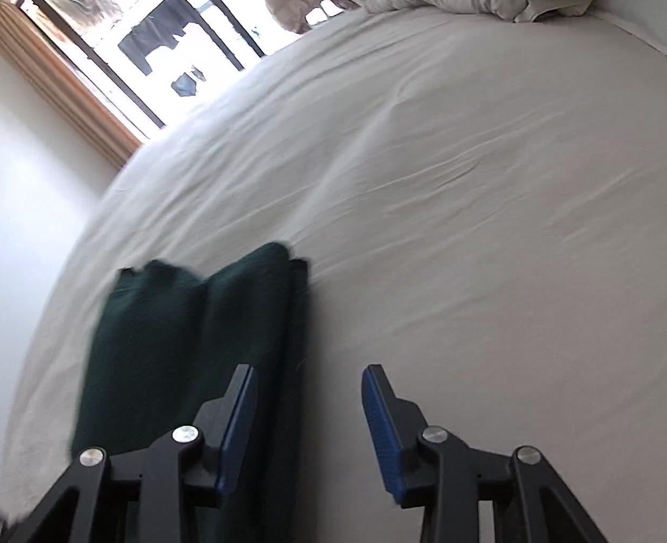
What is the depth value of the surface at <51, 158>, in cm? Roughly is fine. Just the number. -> 139
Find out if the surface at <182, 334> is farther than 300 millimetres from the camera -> Nope
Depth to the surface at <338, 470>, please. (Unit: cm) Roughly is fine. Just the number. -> 15
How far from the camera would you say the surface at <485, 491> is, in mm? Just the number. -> 64
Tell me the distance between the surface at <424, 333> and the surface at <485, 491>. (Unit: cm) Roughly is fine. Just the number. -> 12
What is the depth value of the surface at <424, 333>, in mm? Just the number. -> 186
